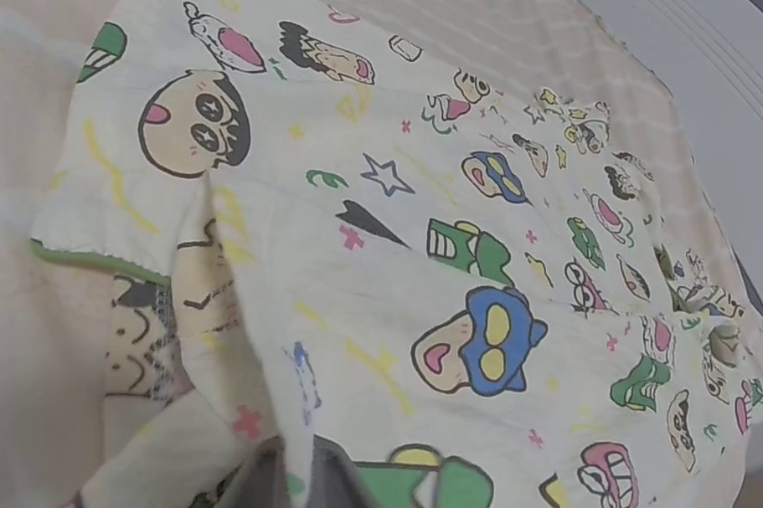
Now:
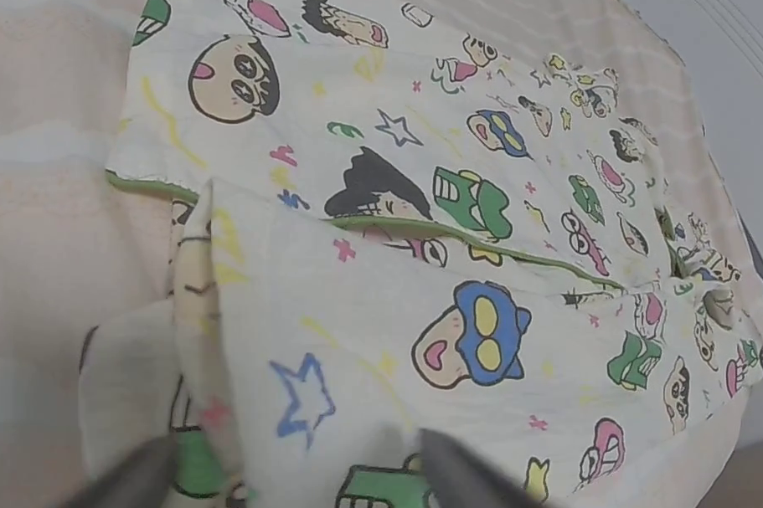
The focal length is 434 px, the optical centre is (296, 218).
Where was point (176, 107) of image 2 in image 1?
[122, 158]
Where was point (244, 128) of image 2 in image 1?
[203, 182]
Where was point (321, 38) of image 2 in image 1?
[300, 73]
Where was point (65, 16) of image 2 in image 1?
[5, 47]
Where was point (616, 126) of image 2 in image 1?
[610, 162]
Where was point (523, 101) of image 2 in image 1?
[517, 140]
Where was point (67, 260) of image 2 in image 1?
out of view
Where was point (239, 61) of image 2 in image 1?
[201, 101]
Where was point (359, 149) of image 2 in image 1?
[343, 202]
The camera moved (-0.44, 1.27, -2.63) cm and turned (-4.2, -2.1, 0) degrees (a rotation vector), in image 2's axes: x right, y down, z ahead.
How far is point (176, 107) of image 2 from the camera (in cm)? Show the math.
Match in image 1: (122, 158)
Lens distortion: too large to triangulate
Depth: about 15.0 cm
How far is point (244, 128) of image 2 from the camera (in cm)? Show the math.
Match in image 1: (203, 182)
Lens distortion: small
With the camera's turn undone = (203, 182) rotated by (4.2, 2.1, 0) degrees = (219, 150)
Shift in x = 219 - 244 = -25 px
Pixels from centre = 219 - 296 = -77 px
Depth = (focal length * move right - pixels from centre * move ahead) / shift = (434 * (-0.44) - (-77) * (-2.63)) / (-25) = (-190.96 - 202.51) / (-25) = -393.47 / (-25) = 15.7 cm
